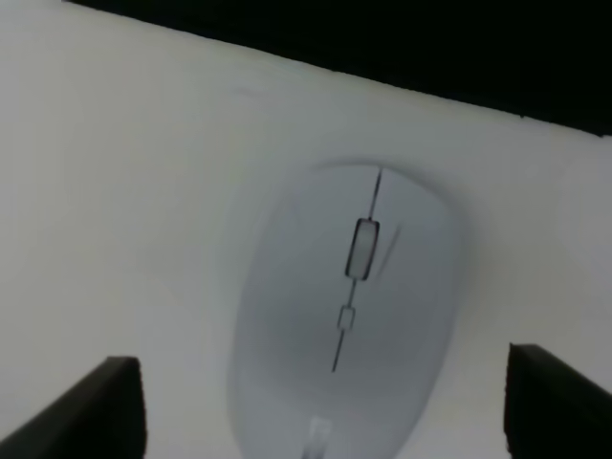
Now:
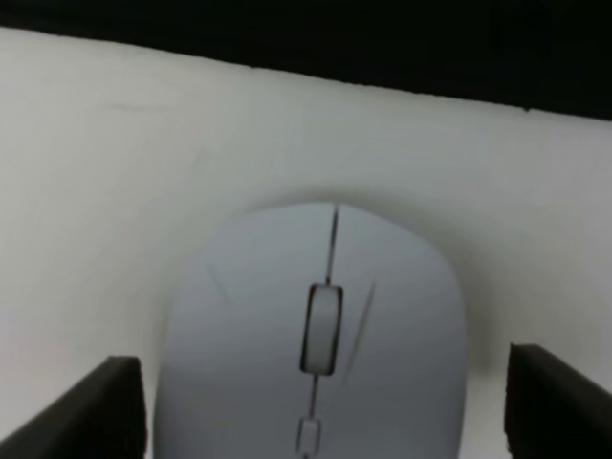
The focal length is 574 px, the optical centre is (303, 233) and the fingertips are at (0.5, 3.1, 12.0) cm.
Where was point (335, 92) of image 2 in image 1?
[388, 92]
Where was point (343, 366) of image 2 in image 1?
[374, 275]
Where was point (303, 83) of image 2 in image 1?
[367, 85]
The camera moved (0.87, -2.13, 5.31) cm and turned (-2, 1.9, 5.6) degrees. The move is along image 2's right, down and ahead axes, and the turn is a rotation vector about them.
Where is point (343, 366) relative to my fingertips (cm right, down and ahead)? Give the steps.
Same point in image 1: (374, 275)
Lens distortion: small
Corrected for the turn = (374, 275) rotated by (2, -1.9, -5.6) degrees = (357, 249)
Disparity in y = 249 − 366 = -117 px
Pixels from centre = 249 − 233 = 16 px
Depth = (focal length × move down − pixels from centre × move ahead) ÷ disparity = (574 × (-2.13) − 16 × 5.31) ÷ (-117) = (-1222.62 − 84.96) ÷ (-117) = -1307.58 ÷ (-117) = 11.2 cm
Right of the camera = (x − centre x) × depth ÷ focal length = (343 − 303) × 11.2 ÷ 574 = 0.8 cm
Down from the camera = (y − centre y) × depth ÷ focal length = (366 − 233) × 11.2 ÷ 574 = 2.6 cm
From the fingertips = (right, down, depth) − fingertips = (0.8, 2.6, 11.2) − (0.5, 3.1, 12.0) = (0.3, -0.5, -0.8) cm
Would closing now pinch that exact spot? yes
